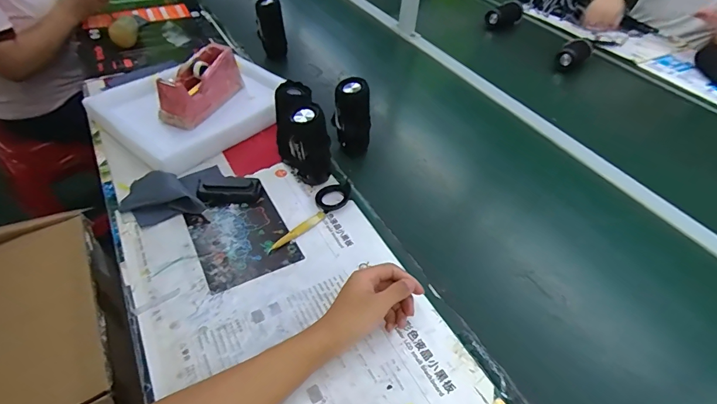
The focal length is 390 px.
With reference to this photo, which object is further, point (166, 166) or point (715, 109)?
point (715, 109)

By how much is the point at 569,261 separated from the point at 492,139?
380 mm

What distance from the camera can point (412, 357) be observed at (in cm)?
50.7

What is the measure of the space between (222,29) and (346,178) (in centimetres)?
83.4

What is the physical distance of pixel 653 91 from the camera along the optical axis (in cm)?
117.3

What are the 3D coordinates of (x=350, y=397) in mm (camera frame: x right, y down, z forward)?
(-11, 239, 467)

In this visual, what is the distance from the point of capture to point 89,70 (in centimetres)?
121.1

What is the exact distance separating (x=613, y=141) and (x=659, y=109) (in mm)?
143

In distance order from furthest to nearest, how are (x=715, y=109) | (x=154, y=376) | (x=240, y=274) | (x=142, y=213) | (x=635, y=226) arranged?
(x=715, y=109)
(x=635, y=226)
(x=142, y=213)
(x=240, y=274)
(x=154, y=376)

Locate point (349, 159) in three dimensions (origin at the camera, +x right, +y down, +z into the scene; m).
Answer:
(-0.019, -0.090, 0.833)

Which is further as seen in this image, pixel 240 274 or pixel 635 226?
pixel 635 226

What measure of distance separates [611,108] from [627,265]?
563 mm

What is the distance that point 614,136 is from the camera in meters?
1.25

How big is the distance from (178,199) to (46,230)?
10.52 inches

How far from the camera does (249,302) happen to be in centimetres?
55.4

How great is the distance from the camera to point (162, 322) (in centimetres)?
52.9

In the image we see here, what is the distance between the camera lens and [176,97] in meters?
0.77

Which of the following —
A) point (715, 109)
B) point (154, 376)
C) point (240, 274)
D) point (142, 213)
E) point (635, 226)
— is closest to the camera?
point (154, 376)

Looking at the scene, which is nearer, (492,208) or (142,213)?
(142,213)

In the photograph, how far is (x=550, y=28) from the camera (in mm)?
1460

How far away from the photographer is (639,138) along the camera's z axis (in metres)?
1.22

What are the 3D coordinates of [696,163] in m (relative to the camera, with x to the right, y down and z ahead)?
(1.006, -0.112, 1.152)

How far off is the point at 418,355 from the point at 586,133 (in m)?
1.11
